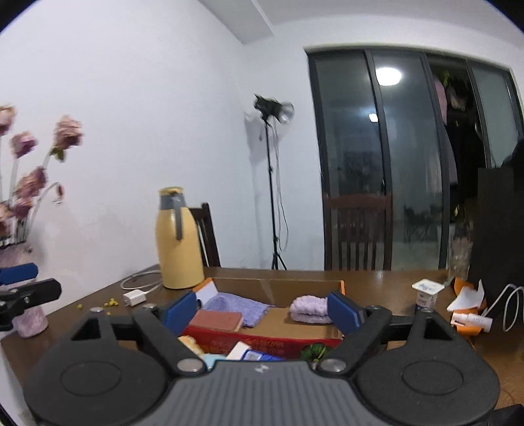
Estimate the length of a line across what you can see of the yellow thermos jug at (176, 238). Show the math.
Actual size: about 13.9 cm
Opposite edges: (155, 241), (199, 235)
Size in the image = sqrt((199 - 155)^2 + (241 - 235)^2) = 44 px
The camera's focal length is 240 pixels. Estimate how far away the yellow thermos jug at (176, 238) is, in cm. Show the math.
Distance from the camera = focal length * actual size / size in the image = 240 * 13.9 / 44 = 75.8 cm
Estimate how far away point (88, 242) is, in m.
0.69
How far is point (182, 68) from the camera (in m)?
1.12
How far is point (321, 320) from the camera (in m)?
0.46
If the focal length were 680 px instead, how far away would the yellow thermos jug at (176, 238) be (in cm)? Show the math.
Distance from the camera = focal length * actual size / size in the image = 680 * 13.9 / 44 = 214.8 cm
